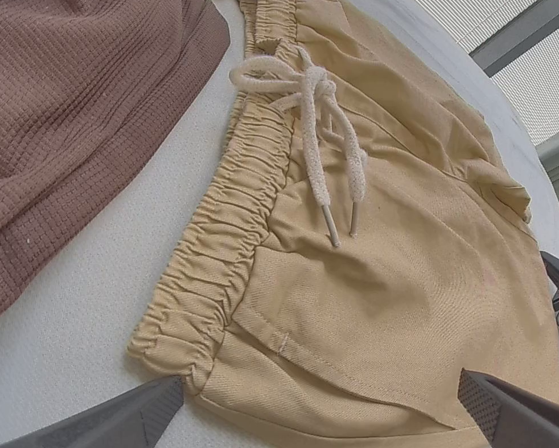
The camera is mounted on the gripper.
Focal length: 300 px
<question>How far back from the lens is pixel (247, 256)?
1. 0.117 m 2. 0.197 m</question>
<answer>1.</answer>
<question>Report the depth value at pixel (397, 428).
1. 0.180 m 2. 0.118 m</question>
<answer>2.</answer>
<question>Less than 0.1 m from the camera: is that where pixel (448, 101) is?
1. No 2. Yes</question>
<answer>1.</answer>
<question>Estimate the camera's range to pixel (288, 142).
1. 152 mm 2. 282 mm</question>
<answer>1.</answer>
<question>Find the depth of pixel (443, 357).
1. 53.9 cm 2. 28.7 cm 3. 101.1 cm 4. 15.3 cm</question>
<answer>4.</answer>
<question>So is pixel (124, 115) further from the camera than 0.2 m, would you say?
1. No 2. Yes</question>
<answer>1.</answer>
